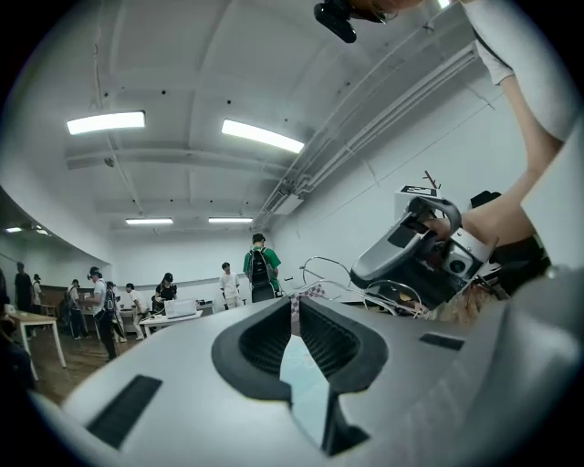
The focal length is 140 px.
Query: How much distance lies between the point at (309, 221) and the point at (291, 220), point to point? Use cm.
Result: 80 centimetres
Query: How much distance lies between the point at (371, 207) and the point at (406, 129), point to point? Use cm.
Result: 168 centimetres
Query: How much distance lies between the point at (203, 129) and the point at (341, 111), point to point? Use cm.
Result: 253 centimetres
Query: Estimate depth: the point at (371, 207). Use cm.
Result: 250 centimetres
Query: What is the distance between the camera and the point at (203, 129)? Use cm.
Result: 181 centimetres
